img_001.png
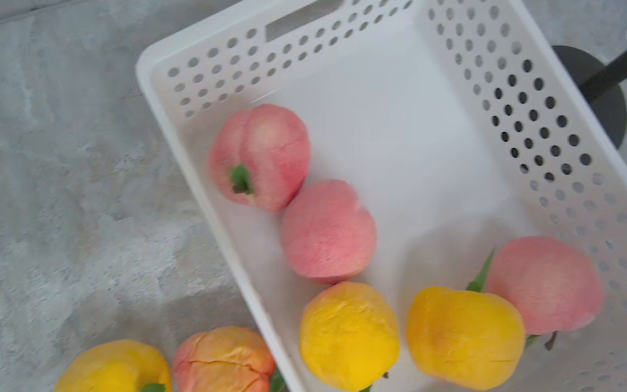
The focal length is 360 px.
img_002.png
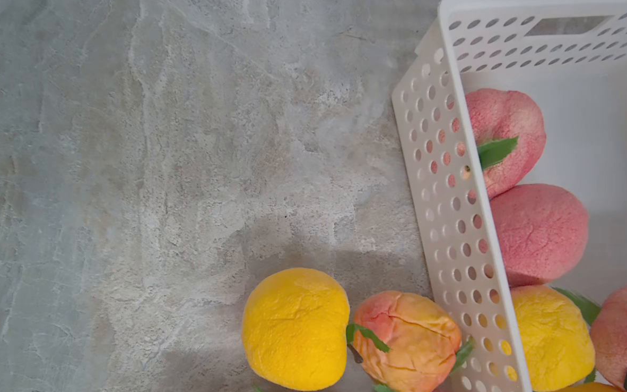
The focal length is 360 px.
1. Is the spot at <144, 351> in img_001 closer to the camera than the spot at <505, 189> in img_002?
yes
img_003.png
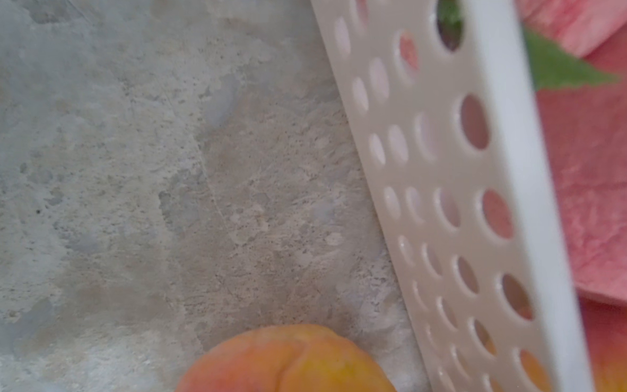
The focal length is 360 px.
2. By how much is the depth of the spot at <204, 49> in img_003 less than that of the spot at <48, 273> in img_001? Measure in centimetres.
14.5
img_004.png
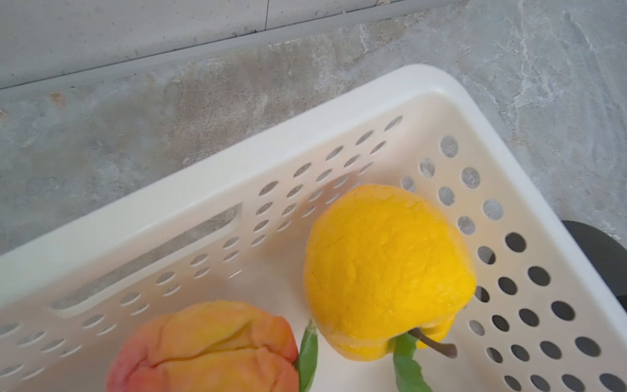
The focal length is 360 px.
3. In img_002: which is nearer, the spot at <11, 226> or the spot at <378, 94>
spot at <11, 226>
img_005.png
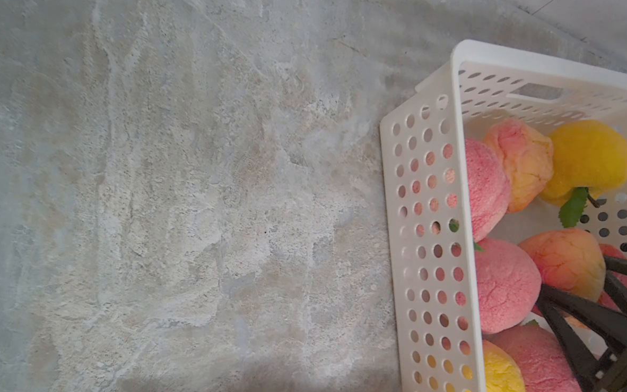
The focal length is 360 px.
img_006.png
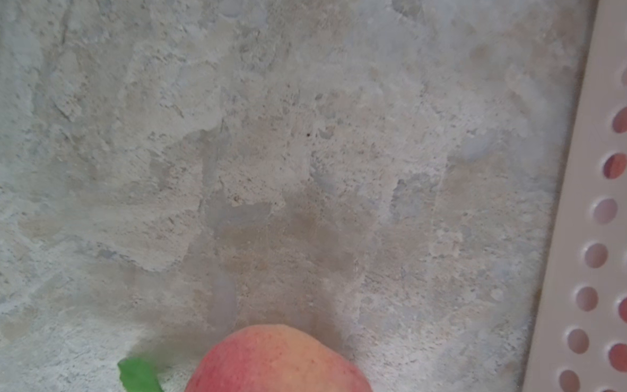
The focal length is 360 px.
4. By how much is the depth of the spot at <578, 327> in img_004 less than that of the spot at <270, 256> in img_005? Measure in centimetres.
11.7
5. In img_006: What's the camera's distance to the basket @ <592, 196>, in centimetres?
13.5
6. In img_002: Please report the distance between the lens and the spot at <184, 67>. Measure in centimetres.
27.4
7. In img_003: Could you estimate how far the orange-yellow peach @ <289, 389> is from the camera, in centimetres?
8.3
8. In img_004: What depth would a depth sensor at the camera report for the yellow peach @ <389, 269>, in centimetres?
11.7
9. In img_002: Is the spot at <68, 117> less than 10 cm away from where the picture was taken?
no
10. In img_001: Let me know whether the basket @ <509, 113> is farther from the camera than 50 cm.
no
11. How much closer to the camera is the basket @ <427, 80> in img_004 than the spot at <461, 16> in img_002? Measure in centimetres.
11.0
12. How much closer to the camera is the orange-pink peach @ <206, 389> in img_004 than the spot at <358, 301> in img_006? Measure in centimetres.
4.4
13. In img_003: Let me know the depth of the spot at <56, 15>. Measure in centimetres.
10.8
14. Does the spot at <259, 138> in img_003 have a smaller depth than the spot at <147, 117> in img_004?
yes
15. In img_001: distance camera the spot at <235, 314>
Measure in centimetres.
26.7
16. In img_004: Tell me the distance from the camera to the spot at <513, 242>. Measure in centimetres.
13.5
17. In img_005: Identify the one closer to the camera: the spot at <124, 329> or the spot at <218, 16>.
spot at <124, 329>
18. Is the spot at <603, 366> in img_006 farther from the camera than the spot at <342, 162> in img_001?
no
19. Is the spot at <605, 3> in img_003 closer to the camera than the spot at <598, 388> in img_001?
yes
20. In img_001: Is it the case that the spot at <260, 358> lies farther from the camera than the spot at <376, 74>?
no
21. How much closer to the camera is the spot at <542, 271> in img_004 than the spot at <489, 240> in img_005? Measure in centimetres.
14.5
